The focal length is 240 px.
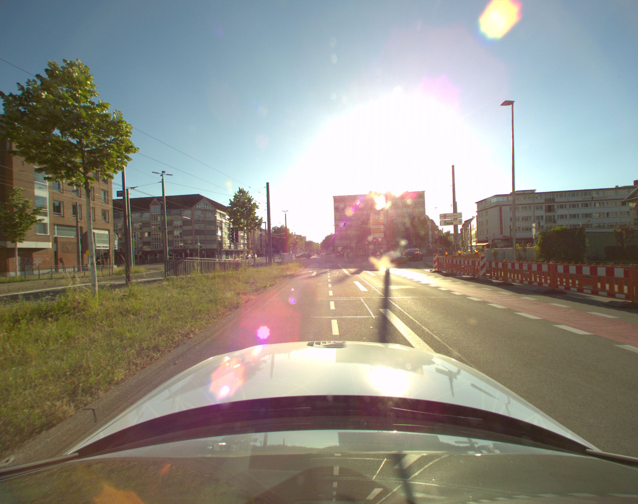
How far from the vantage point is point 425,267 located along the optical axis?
21760mm

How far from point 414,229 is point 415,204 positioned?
7997 mm

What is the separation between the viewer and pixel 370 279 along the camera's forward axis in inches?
512

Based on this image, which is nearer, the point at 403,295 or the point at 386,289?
the point at 403,295

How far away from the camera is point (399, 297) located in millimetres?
7667

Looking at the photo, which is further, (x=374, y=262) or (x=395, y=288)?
(x=374, y=262)

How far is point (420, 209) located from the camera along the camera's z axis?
75.5 m

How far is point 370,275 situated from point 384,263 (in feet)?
42.6

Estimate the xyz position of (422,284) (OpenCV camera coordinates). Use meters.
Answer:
(4.51, 1.51, 10.84)

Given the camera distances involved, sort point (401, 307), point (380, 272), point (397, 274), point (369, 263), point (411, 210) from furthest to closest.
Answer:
point (411, 210) → point (369, 263) → point (380, 272) → point (397, 274) → point (401, 307)

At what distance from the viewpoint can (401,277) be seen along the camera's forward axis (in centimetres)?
1395

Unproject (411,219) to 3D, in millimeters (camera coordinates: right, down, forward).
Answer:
(26068, -8948, 70592)

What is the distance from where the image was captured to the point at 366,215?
77083 millimetres

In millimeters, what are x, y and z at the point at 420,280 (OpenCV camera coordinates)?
(4936, 1510, 12169)

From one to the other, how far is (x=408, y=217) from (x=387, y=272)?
64.3 metres

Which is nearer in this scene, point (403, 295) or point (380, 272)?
point (403, 295)

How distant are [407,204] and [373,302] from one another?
75600 millimetres

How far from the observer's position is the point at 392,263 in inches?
1052

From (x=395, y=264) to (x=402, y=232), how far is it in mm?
46072

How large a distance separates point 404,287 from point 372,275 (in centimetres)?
507

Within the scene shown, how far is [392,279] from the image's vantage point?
12.8 m

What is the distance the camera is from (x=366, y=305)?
6.75 metres

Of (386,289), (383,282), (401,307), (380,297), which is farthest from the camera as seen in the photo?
(383,282)
